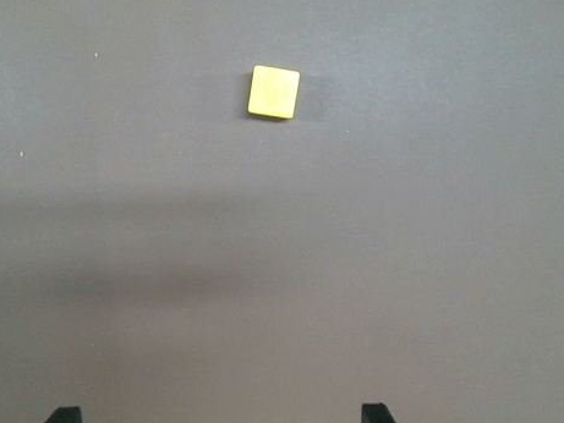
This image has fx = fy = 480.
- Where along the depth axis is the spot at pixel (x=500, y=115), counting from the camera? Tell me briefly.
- Roughly 22.9 inches from the viewpoint.
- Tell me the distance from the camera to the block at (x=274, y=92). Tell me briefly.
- That's 20.8 inches.
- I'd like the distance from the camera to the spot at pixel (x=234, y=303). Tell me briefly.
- I'd say 24.2 inches.
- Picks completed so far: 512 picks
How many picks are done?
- So far, 512 picks are done.
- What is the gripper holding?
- Nothing.
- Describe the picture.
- A small yellow block sits on a plain grey-brown surface, with two dark gripper tips at the bottom edge.
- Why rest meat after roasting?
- Resting helps the meat keep its juices when it is sliced.
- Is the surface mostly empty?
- Yes, most of the surface is bare.
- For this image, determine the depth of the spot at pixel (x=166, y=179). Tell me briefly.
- Looks like 23.0 inches.
